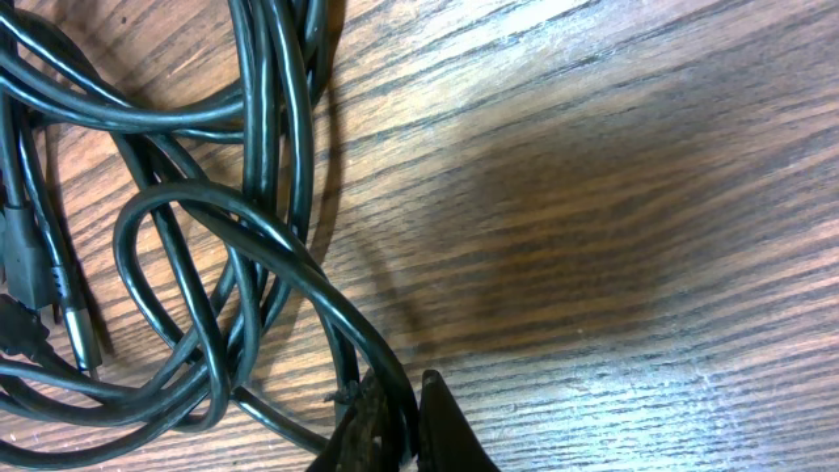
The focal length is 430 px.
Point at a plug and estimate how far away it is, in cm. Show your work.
Location: (28, 262)
Endpoints: (20, 208), (34, 308)
Size in pixels = √((34 − 20)² + (308 − 208)²) = 101 px
Actual size ≈ 3.3 cm
Depth = focal length × actual size / size in pixels = 430 × 3.3 / 101 = 14.0 cm
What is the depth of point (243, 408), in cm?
12.6
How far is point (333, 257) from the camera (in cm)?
11.2
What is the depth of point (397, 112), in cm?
9.8
